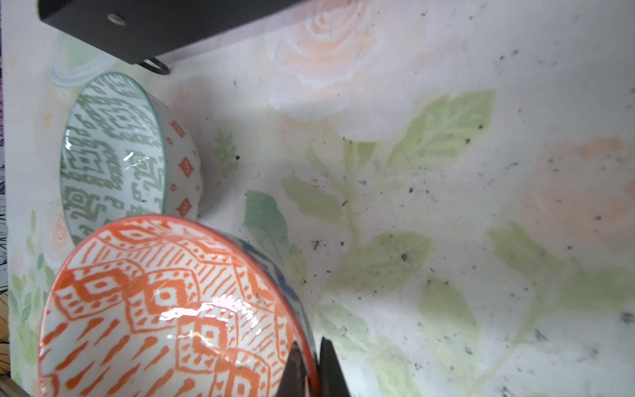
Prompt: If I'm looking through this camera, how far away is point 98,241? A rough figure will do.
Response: about 0.10 metres

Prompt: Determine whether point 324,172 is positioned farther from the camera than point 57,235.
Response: no

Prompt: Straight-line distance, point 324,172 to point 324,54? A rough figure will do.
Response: about 0.07 metres

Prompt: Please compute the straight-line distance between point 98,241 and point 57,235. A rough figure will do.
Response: about 0.31 metres

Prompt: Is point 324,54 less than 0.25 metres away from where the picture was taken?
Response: yes

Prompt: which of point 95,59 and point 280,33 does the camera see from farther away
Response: point 95,59

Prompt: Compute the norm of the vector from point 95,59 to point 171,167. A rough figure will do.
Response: about 0.23 metres

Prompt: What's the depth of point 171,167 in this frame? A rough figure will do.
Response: about 0.13 metres

